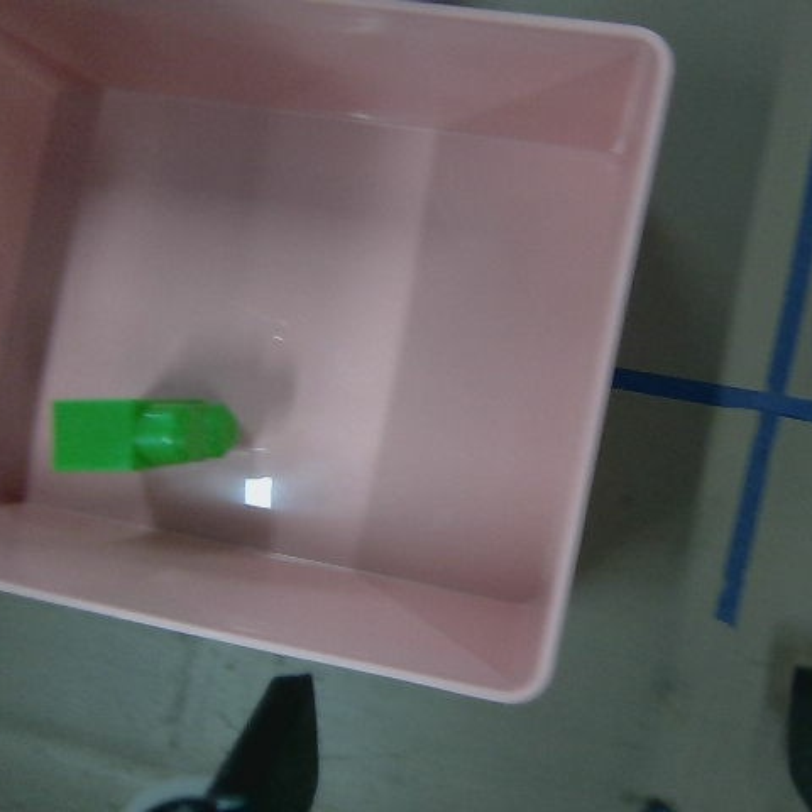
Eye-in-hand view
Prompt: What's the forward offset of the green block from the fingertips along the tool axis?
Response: ~175 mm

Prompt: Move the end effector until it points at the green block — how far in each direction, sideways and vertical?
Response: Left by 176 mm; up by 26 mm

